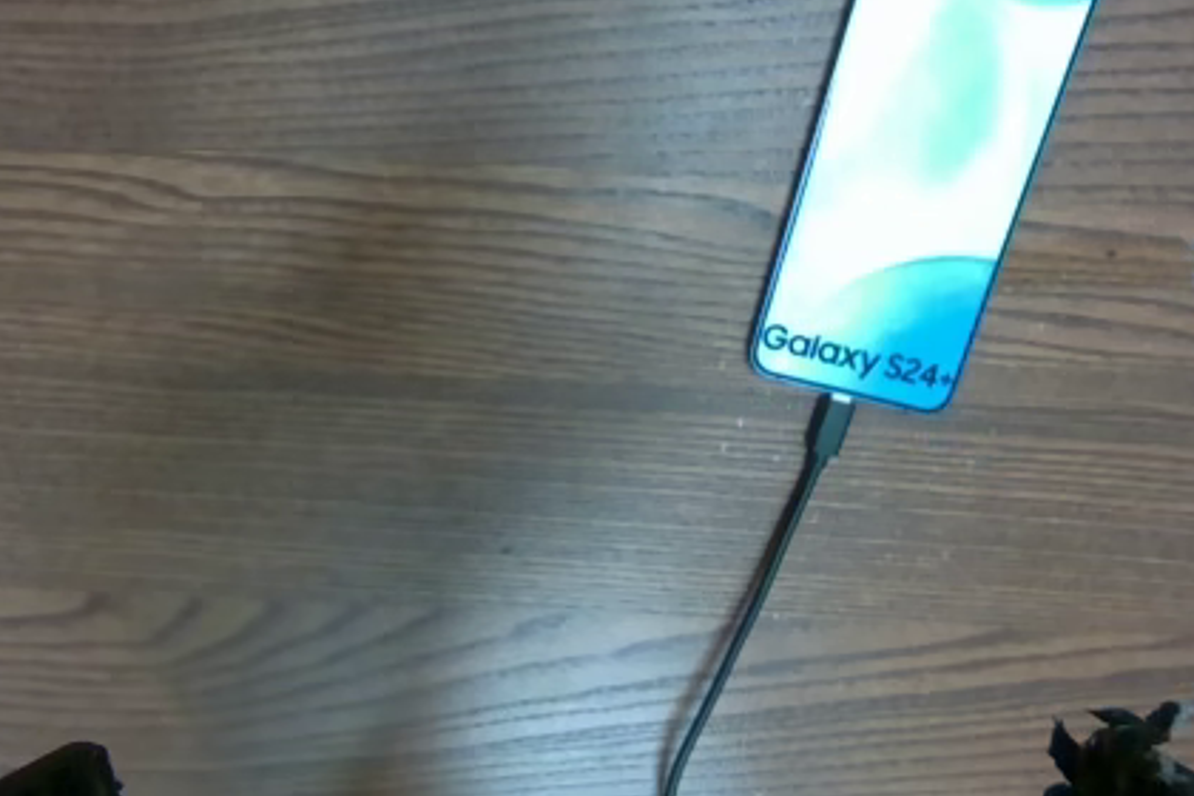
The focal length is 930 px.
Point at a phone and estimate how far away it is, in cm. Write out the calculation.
Pixel: (967, 27)
Edges: (816, 126), (1024, 193)
Size in the image = √((1024 - 816)² + (193 - 126)²) = 219 px
Physical size ≈ 7.5 cm
Depth = focal length × physical size / size in the image = 930 × 7.5 / 219 = 31.8 cm
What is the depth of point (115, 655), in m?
0.37
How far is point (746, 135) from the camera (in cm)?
31.0
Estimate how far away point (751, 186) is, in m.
0.32
